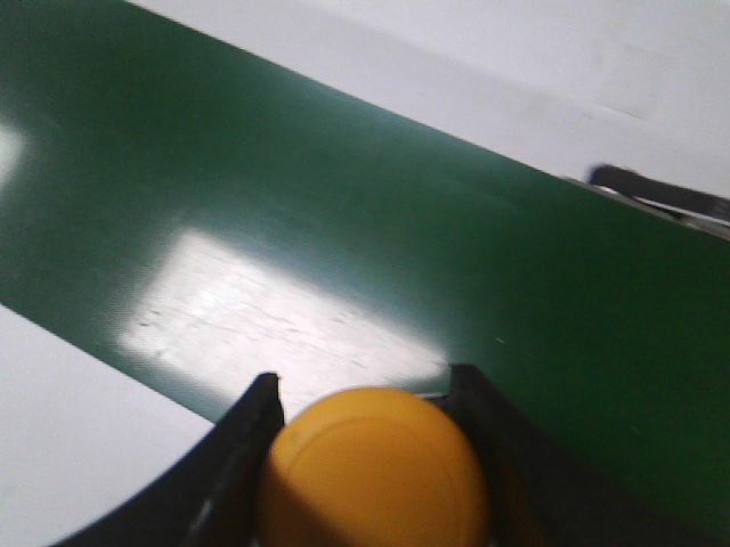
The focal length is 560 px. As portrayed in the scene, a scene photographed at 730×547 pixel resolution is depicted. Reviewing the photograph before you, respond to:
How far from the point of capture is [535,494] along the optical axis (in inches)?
2.77

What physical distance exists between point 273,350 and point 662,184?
0.572ft

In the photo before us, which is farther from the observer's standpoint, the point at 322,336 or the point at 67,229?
the point at 67,229

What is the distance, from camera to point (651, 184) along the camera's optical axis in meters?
0.23

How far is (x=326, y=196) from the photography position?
235 mm

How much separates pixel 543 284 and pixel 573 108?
0.13 meters

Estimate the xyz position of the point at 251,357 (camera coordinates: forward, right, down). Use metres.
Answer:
(0.224, -0.047, 0.038)

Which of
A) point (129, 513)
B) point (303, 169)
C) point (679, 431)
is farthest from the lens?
point (303, 169)

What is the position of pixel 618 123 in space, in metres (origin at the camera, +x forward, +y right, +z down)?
(0.297, 0.132, -0.073)

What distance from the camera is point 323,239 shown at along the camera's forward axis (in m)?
0.23

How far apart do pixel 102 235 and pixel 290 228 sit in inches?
3.22

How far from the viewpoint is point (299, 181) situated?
238 millimetres

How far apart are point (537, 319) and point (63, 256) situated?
198 mm

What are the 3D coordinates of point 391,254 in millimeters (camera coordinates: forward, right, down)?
(226, 9, -3)

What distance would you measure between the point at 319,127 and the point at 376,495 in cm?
18.4

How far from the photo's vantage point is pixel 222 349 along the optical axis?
22.6 cm

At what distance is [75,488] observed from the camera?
11.22 inches

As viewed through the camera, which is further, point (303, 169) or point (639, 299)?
point (303, 169)

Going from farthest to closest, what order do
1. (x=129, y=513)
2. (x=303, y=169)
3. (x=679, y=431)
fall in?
(x=303, y=169) > (x=679, y=431) > (x=129, y=513)

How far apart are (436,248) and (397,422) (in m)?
0.14

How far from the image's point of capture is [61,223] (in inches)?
9.60

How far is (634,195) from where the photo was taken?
228 mm

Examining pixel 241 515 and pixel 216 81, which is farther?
pixel 216 81
